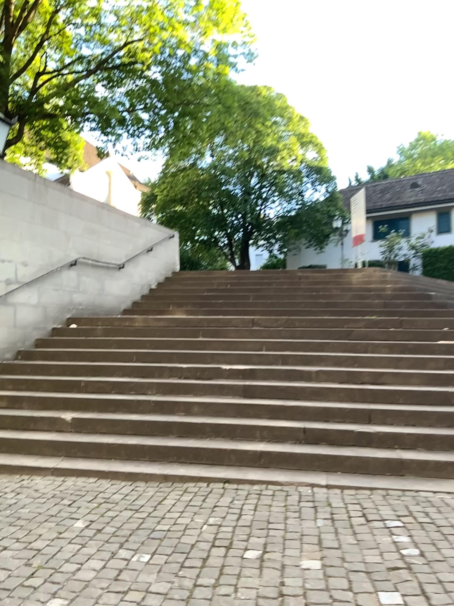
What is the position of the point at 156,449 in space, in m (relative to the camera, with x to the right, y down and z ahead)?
(-0.66, 1.45, 4.75)

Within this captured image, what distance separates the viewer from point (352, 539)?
3064mm

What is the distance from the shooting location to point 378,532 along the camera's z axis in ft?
10.3

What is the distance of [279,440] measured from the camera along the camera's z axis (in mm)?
4617

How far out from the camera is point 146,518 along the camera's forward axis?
345cm

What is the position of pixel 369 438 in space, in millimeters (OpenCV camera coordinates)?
(1269, 1256, 4469)

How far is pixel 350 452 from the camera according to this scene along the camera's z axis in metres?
4.32

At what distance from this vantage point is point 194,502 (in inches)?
147

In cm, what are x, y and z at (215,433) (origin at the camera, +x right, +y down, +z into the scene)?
(-10, 131, 480)

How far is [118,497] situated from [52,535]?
0.71m

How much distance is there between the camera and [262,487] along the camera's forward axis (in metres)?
4.02

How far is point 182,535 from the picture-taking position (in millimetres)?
3176

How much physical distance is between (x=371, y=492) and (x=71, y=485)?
2412 millimetres

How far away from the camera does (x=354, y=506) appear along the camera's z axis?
3.59 meters
